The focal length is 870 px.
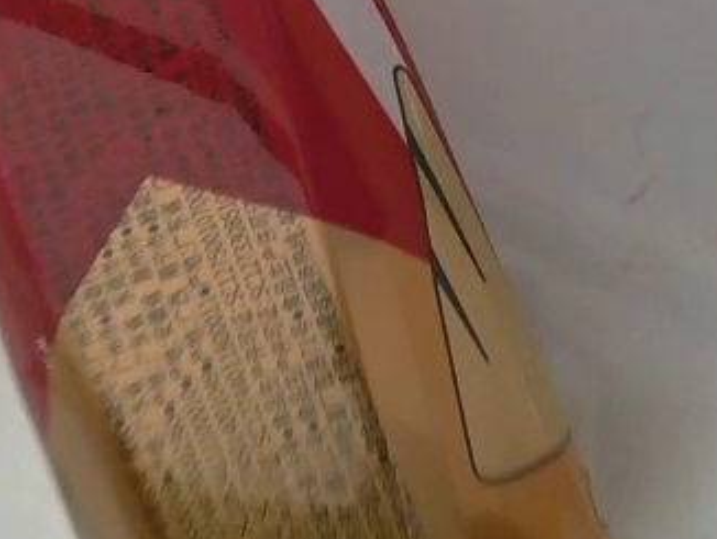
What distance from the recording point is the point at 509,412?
100 mm

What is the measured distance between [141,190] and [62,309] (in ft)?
0.05

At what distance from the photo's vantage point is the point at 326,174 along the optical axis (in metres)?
0.10

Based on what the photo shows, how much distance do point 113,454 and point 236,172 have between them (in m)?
0.03

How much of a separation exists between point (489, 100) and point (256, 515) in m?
0.09

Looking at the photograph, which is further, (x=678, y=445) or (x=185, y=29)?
(x=678, y=445)

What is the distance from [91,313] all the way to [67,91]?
1.02 inches

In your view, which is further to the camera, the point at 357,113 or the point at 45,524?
the point at 45,524

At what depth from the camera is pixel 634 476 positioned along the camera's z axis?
153 mm

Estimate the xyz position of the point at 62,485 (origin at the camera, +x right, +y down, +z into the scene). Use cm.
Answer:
(-3.5, 2.5, 10.1)

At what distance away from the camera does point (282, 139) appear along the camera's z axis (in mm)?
96

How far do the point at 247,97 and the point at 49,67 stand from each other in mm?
24

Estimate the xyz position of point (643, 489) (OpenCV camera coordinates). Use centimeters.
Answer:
(4.9, 3.8, 15.2)

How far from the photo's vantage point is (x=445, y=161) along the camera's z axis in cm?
10.9

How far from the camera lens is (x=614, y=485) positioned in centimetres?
15.3

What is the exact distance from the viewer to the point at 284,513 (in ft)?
0.31

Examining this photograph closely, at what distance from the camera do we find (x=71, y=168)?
9.8cm

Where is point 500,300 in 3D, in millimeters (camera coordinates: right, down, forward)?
(17, 4, 108)

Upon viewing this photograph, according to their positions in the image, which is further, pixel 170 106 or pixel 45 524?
pixel 45 524

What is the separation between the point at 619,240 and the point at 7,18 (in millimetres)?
107

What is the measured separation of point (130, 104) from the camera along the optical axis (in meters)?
0.10
